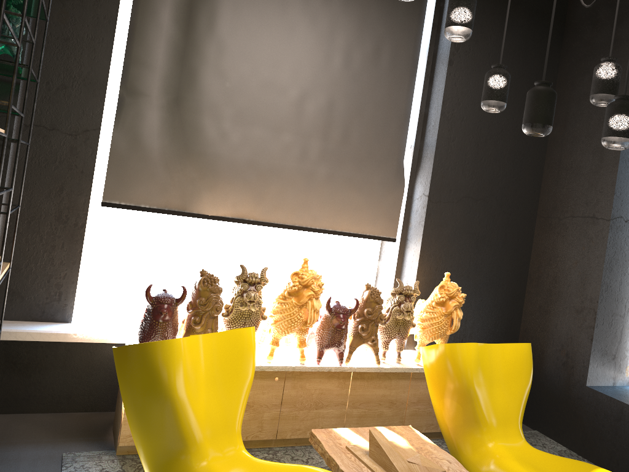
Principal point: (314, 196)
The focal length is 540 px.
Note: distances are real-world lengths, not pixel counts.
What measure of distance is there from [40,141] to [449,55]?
2.89 metres

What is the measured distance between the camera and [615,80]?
2.62 meters

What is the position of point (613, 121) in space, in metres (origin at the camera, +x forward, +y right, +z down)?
(2.35, 1.29, -0.32)

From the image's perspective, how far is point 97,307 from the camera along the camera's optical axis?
368 centimetres

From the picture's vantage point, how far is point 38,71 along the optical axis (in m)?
2.93

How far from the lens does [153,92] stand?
348 cm

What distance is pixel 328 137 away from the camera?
13.1 feet

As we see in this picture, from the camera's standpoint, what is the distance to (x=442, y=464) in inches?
109

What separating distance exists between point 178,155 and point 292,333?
1364 mm

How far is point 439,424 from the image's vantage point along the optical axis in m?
3.14

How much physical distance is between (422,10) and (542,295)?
247 centimetres

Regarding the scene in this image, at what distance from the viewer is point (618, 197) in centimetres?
394

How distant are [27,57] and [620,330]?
4.38 m

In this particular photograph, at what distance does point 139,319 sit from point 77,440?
83 centimetres

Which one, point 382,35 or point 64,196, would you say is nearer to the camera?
point 64,196

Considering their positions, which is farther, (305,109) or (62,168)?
(305,109)

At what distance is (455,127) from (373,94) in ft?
2.24

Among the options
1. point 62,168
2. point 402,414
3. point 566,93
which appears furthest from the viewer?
point 566,93

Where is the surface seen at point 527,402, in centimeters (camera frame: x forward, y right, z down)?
(437, 172, 165)

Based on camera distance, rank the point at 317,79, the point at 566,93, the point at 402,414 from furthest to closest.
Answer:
1. the point at 566,93
2. the point at 317,79
3. the point at 402,414

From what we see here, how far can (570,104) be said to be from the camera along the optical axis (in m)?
4.38

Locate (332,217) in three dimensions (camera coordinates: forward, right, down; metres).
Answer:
(4.04, 0.13, 0.16)

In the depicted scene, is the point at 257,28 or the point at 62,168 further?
the point at 257,28
